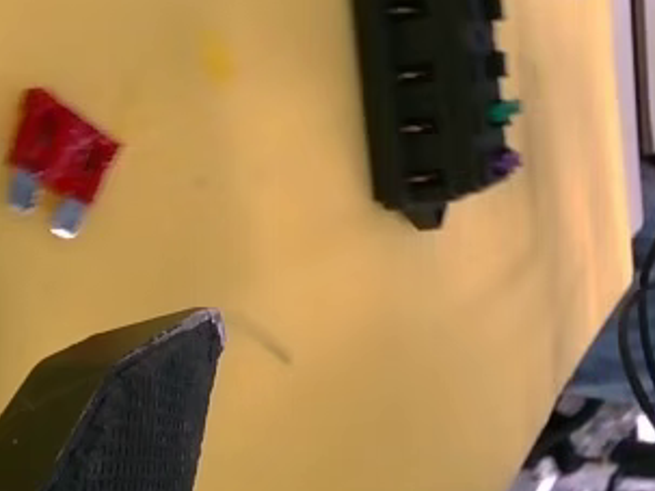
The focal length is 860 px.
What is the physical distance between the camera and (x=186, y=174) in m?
0.17

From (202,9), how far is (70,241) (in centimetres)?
6.1

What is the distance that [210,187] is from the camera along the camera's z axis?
6.98 inches

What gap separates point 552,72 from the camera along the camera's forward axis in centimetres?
42.2

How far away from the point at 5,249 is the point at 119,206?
0.082 feet

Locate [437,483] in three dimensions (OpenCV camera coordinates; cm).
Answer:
(3.6, 7.8, 27.4)

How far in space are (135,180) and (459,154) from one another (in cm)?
10.7

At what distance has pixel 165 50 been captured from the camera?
0.17 meters

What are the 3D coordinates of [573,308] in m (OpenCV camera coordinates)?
(0.133, 0.034, 0.450)

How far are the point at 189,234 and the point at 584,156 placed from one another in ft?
1.20

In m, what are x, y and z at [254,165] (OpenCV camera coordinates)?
(-0.016, -0.018, 0.191)

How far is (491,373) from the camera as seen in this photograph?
1.075 feet

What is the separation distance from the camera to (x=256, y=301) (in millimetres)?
189

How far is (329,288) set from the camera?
8.49 inches

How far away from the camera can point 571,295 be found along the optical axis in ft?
1.48

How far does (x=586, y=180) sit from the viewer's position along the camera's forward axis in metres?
0.49

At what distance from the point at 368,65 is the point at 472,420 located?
14.0cm

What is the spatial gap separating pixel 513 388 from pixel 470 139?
15.1cm
